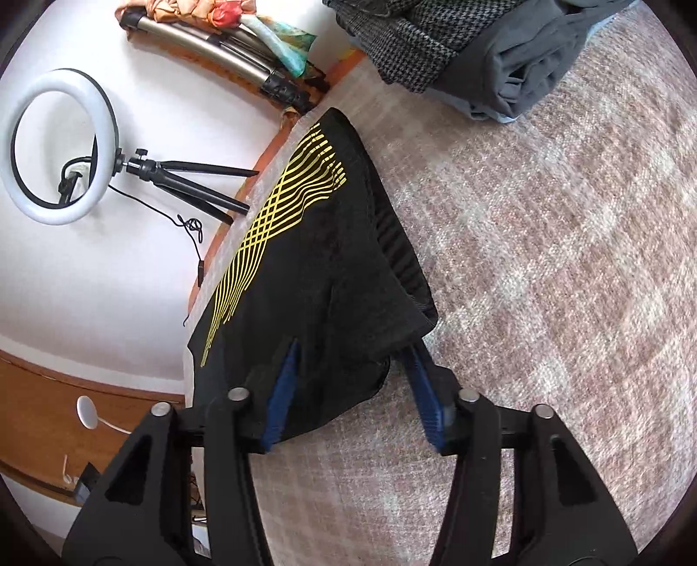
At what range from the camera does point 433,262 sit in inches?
5.23

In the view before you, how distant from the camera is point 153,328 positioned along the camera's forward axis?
0.83 meters

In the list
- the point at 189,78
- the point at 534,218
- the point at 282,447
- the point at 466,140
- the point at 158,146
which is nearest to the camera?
the point at 534,218

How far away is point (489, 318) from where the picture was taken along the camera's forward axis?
0.348 ft

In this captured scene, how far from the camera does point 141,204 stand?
1.400ft

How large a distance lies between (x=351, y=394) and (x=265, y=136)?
40.9 centimetres

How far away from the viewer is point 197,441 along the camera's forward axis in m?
0.07

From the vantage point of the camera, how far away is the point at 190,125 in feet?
1.09

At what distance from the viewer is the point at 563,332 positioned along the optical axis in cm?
8.0

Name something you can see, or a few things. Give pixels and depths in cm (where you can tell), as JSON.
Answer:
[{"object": "black pants", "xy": [323, 279]}, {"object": "ring light", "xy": [57, 148]}, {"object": "checked bed cover", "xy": [545, 261], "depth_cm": 9.2}]

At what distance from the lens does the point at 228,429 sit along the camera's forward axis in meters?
0.06

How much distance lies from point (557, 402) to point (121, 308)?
1042 millimetres

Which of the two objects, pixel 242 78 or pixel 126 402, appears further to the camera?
pixel 126 402

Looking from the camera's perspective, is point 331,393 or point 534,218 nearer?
point 534,218

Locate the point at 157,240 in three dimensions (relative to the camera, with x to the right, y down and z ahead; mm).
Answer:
(-438, -98, 514)

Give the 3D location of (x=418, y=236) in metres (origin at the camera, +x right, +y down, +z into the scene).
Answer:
(0.039, -0.025, 0.143)

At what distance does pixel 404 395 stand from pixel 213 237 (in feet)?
1.82

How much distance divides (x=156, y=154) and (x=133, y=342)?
0.95 meters
